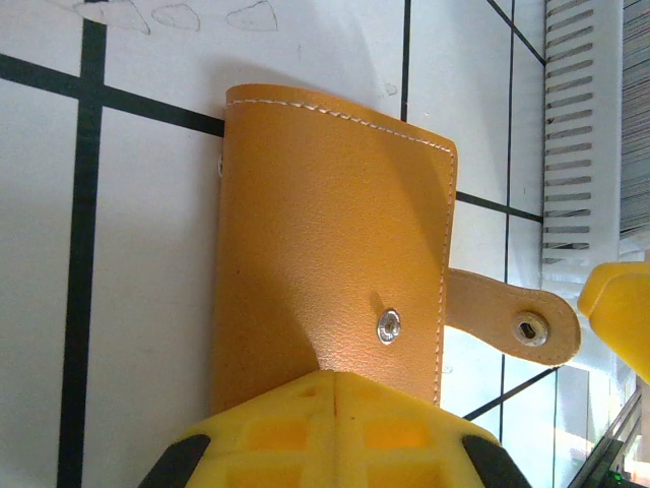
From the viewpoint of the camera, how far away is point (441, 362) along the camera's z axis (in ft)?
0.40

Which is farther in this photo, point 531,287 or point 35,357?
point 531,287

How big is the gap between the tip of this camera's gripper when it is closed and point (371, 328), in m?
0.02

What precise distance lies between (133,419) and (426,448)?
0.06 m

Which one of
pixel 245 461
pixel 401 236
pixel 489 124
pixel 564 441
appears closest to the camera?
pixel 245 461

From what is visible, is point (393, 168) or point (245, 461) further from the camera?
point (393, 168)

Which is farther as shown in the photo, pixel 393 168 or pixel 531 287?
pixel 531 287

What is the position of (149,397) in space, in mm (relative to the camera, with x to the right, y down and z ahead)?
(-35, 31, 81)

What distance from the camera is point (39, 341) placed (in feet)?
0.22

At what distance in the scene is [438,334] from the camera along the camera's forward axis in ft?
0.40

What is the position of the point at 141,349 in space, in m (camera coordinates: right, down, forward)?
(-0.036, 0.021, 0.080)

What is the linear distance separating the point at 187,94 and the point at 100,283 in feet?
0.14

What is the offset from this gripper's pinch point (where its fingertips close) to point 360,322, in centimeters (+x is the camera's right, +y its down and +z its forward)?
(0.8, -1.5, 0.5)

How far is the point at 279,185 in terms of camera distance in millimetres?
84

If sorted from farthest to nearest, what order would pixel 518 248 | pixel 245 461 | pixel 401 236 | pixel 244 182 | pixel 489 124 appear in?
pixel 518 248 > pixel 489 124 > pixel 401 236 > pixel 244 182 > pixel 245 461

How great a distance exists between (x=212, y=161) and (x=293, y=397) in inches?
2.11

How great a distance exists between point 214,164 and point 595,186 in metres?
0.22

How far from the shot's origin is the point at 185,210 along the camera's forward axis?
8.6 centimetres

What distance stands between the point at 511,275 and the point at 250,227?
180 mm

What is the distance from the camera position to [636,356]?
0.09 meters

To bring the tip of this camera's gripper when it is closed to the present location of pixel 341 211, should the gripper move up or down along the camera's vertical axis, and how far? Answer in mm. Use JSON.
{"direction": "up", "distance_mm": 42}

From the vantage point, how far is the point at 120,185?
0.251 ft

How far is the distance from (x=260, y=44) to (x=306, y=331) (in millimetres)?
71

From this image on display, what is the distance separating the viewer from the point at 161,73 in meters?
0.08

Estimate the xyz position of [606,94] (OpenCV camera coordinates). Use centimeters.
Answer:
(15.7, -8.4, 22.1)

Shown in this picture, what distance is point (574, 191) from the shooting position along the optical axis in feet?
0.77

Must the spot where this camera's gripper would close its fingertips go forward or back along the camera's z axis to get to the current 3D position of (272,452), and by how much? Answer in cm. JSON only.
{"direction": "back", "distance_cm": 3.4}
